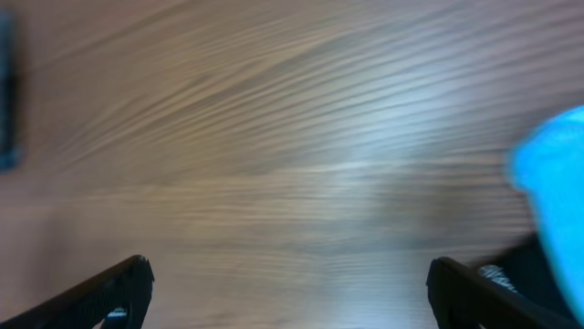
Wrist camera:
<question>to reach the blue cloth at (546,160) do the jaws go right? Answer yes or no.</question>
<answer>yes</answer>
<question>Determine the axial distance between the fingertips and the blue cloth at (546,160).</question>
<answer>approximately 0.130 meters</answer>
